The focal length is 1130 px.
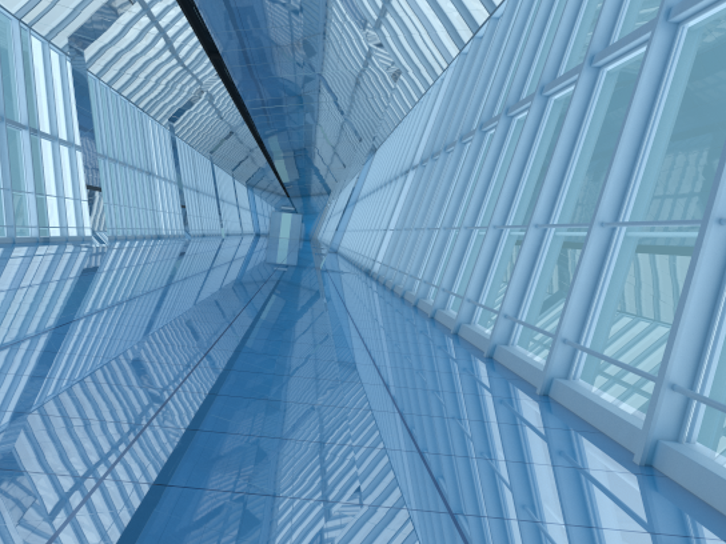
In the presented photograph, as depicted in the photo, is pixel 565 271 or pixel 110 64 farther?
pixel 110 64

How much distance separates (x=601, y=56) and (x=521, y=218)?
10.7 m

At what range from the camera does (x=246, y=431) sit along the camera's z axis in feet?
15.6

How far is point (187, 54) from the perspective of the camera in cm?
2128

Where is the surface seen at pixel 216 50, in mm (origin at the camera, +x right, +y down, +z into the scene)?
(-2659, -3805, 20529)

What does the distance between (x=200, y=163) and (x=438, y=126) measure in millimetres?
41603

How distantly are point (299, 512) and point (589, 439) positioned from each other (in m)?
2.25

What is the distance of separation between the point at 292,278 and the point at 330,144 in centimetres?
2631

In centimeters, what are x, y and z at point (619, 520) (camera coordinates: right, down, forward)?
(77, 69, 389)

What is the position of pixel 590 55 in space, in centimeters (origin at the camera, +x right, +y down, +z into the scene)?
(180, -161, 893)

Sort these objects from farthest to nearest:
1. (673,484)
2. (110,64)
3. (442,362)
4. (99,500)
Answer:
(110,64), (442,362), (673,484), (99,500)

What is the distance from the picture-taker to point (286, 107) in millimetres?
30297

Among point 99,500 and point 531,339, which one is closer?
point 99,500

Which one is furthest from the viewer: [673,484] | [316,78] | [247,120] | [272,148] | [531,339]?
[272,148]

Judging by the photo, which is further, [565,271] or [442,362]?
[565,271]

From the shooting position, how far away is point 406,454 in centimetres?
463

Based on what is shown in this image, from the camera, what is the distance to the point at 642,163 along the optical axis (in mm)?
55839

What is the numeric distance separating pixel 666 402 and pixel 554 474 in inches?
27.3

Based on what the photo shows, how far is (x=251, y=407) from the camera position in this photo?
535cm

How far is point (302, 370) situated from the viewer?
6923mm

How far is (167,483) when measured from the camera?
12.2 ft

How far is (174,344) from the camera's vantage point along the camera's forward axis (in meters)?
7.54

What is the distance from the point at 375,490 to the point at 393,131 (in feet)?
71.2
